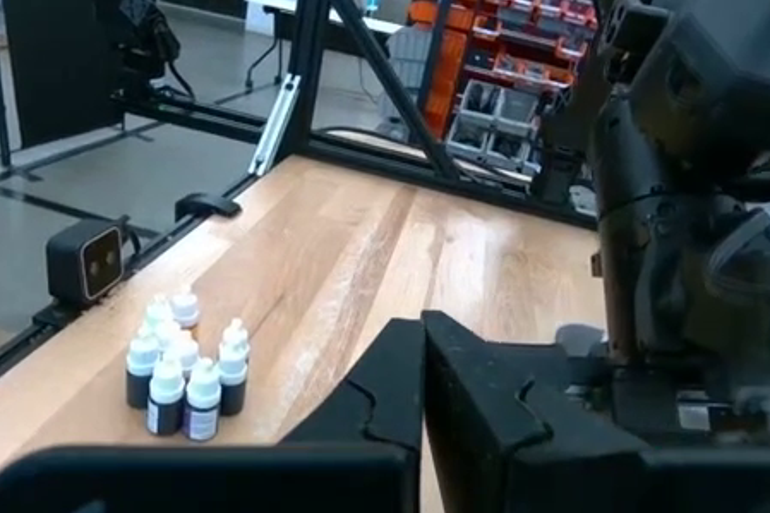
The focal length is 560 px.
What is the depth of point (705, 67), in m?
0.159
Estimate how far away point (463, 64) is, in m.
2.488
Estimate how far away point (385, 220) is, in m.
0.630
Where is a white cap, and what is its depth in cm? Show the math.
Location: (167, 381)
Edges: (167, 354), (167, 402)
Apparent span = 402 - 354 = 48 px
Actual span ~ 2.5 cm
Depth = focal length * actual span / apparent span = 560 * 2.5 / 48 = 29.2 cm
